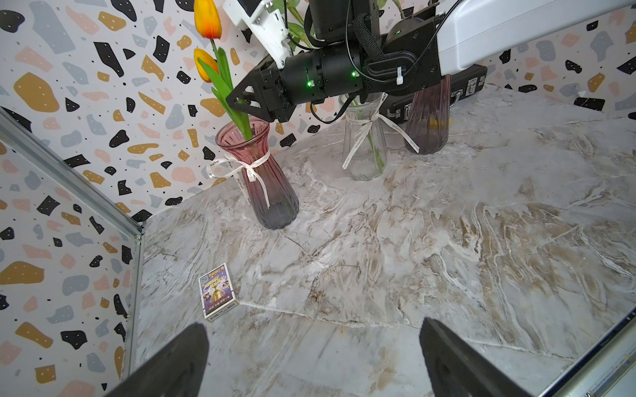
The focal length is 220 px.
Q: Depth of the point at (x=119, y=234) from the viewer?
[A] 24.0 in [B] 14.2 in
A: [A] 24.0 in
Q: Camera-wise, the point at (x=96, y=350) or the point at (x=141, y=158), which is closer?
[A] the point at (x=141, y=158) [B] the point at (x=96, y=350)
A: [B] the point at (x=96, y=350)
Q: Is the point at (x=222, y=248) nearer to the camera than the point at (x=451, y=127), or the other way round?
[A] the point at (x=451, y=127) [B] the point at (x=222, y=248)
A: [B] the point at (x=222, y=248)
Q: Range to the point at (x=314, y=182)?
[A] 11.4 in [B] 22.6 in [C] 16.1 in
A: [B] 22.6 in
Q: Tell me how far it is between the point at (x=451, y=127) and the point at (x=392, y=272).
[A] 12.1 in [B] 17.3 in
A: [B] 17.3 in
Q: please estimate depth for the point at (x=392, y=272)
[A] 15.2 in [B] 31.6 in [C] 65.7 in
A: [A] 15.2 in
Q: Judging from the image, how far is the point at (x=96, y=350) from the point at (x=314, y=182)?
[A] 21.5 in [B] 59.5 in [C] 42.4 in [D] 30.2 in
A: [A] 21.5 in
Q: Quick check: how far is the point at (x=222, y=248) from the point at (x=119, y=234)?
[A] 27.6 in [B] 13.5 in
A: [B] 13.5 in
